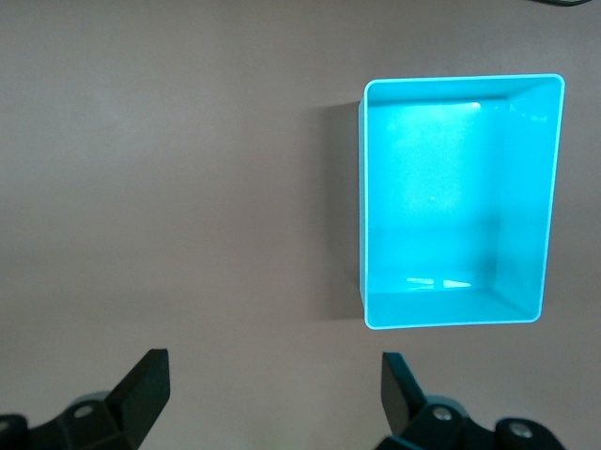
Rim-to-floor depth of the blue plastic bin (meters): 0.11
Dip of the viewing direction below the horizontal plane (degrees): 79
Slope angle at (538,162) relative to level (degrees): 88
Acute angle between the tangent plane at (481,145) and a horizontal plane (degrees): 0
